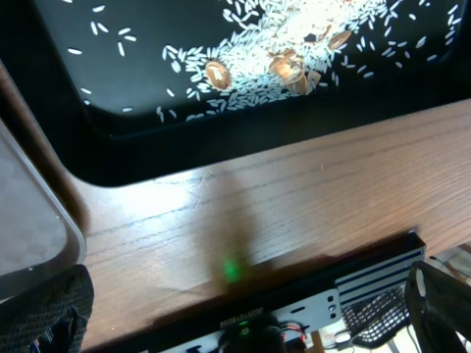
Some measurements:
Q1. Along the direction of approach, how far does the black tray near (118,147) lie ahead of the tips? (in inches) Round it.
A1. 5 in

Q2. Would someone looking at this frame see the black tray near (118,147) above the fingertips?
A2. Yes

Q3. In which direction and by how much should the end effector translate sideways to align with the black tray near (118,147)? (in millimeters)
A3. Left: 79 mm

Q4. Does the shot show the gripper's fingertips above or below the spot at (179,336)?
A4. Above

